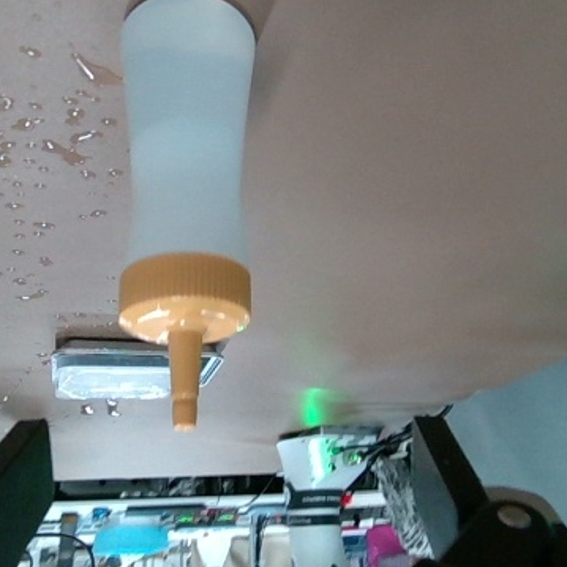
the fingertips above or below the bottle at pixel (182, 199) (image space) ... Below.
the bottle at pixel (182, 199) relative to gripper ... Left by 25 mm, up by 51 mm, forward by 89 mm.
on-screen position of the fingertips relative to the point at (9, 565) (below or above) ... Above.
